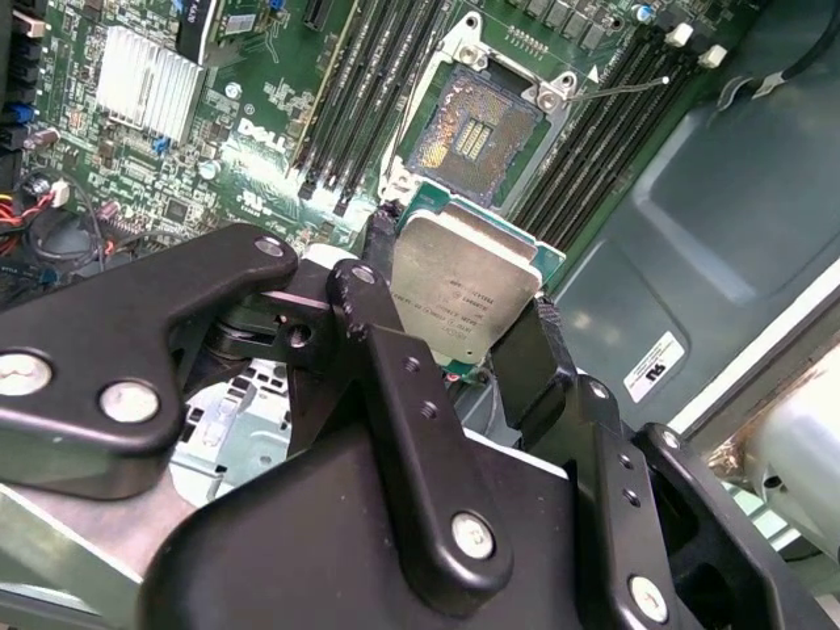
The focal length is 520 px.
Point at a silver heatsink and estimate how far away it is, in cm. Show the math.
Location: (150, 85)
Edge pixels: (102, 68), (196, 101)
Size in pixels = sqrt((196 - 102)**2 + (101 - 68)**2) = 100 px
Actual size ~ 4.6 cm
Distance from the camera = focal length * actual size / size in pixels = 520 * 4.6 / 100 = 23.9 cm
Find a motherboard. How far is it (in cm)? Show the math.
Location: (290, 117)
Edge pixels: (26, 125), (666, 125)
Size in pixels = 666 - 26 = 640 px
Actual size ~ 33.8 cm
Distance from the camera = focal length * actual size / size in pixels = 520 * 33.8 / 640 = 27.5 cm
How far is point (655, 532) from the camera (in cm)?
8.1
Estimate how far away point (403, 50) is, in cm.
25.3
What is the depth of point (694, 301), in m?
0.209
